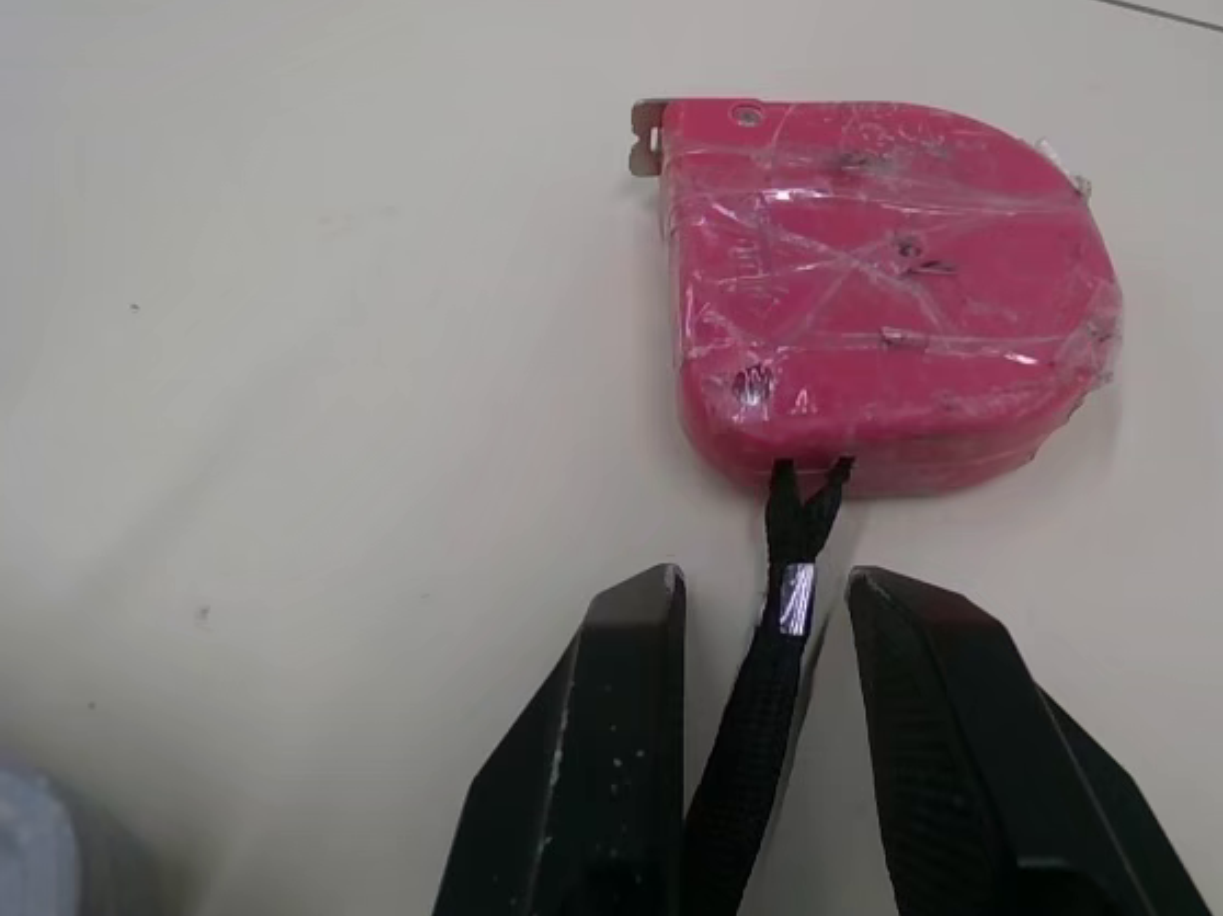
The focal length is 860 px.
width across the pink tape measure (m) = 0.06
